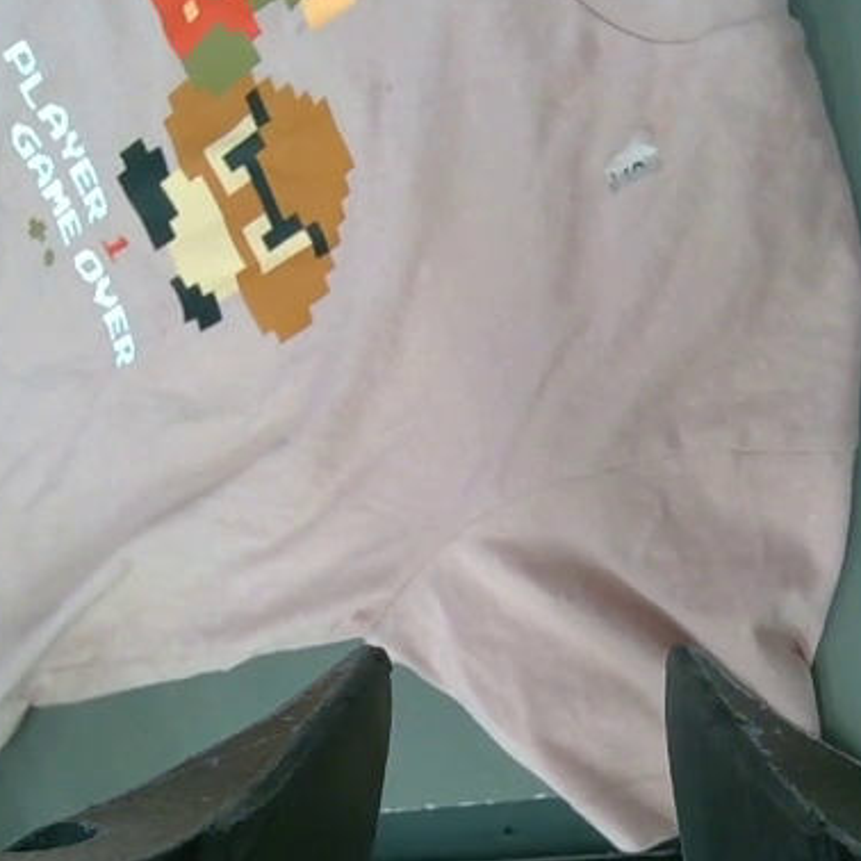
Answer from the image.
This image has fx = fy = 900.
The cloth at (267, 317) is on the left or the right of the end effector?
Answer: left
How far ahead, along the approach direction, is the sleeve at (545, 618) from the gripper fingers? [mm] No need to be exact. Digits only.
Answer: 118
Which direction and how far sideways to align the fingertips with the sleeve at (545, 618)? [mm] No need to be exact. Digits only. Use signs: + is right.
Answer: 3
Find the depth of the cloth at (267, 317). [mm] No need to be exact. Digits only.
Answer: 370
